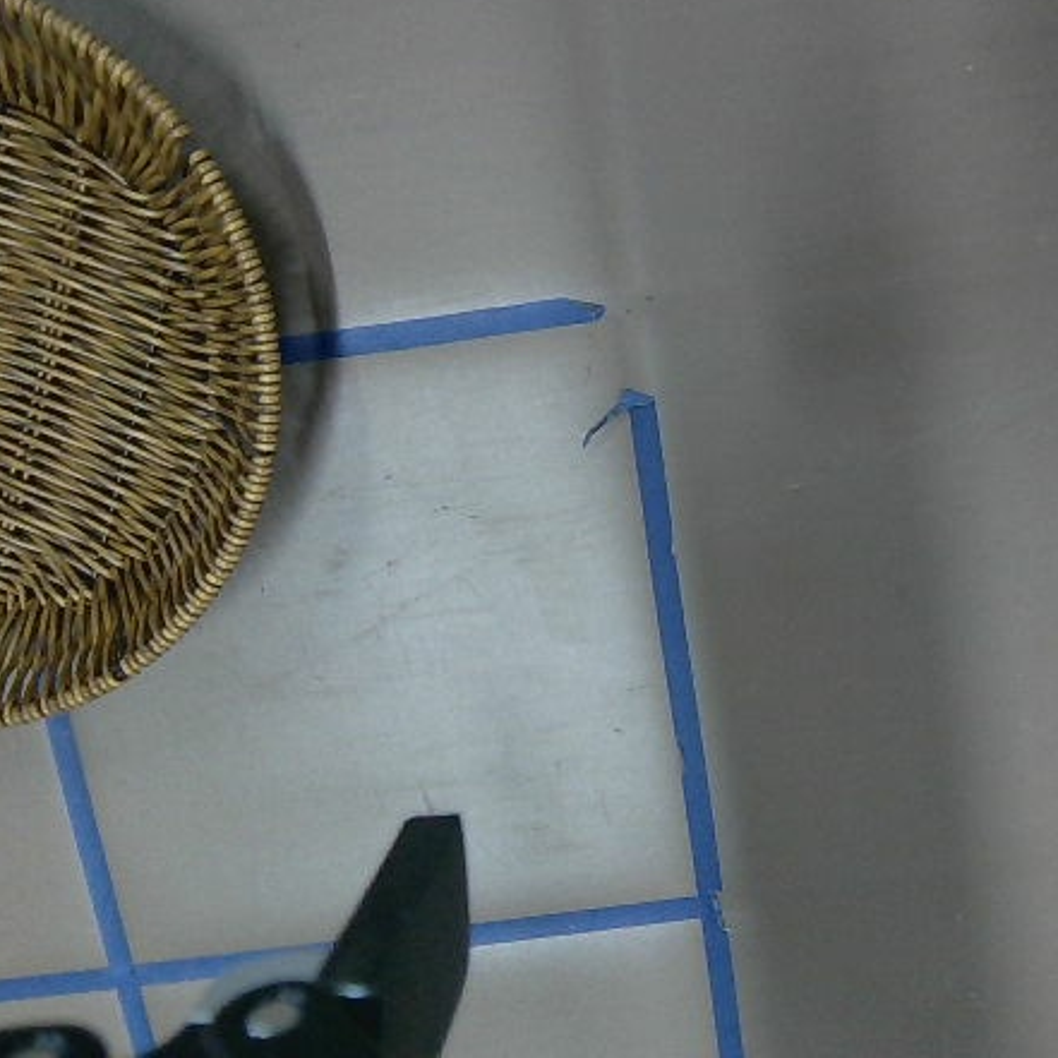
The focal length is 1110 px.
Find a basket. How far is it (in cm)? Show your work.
Location: (61, 387)
Edge pixels: (99, 41), (99, 694)
Size in pixels = 694 - 41 = 653 px
Actual size ≈ 20.8 cm
Depth = focal length * actual size / size in pixels = 1110 * 20.8 / 653 = 35.4 cm
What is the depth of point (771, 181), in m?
0.382
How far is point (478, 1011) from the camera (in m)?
0.440
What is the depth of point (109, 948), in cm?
43.3
